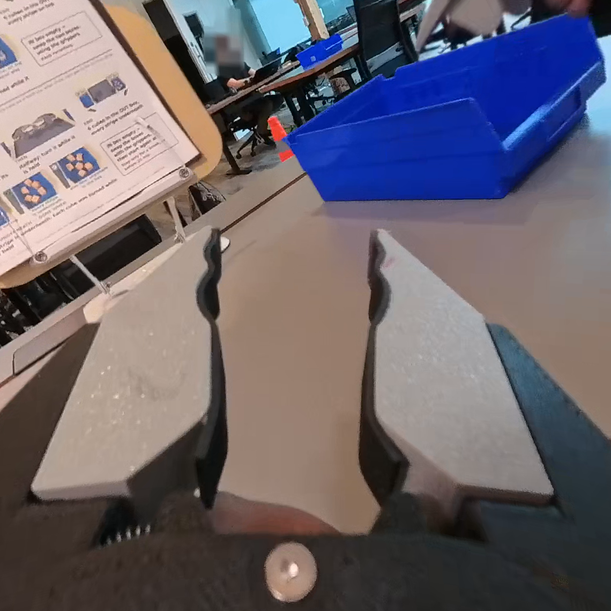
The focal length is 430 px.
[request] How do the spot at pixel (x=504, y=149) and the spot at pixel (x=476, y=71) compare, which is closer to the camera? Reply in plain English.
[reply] Closer: the spot at pixel (x=504, y=149)
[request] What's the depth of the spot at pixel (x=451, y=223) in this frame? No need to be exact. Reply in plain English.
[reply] It's 0.40 meters away.
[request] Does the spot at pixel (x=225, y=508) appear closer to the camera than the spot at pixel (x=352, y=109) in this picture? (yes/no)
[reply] yes
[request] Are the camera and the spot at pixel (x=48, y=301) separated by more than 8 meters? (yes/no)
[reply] no
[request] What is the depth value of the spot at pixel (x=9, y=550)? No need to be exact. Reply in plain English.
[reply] Maybe 0.06 meters.
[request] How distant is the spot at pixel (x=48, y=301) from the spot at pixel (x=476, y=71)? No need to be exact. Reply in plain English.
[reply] It comes to 3.61 meters.
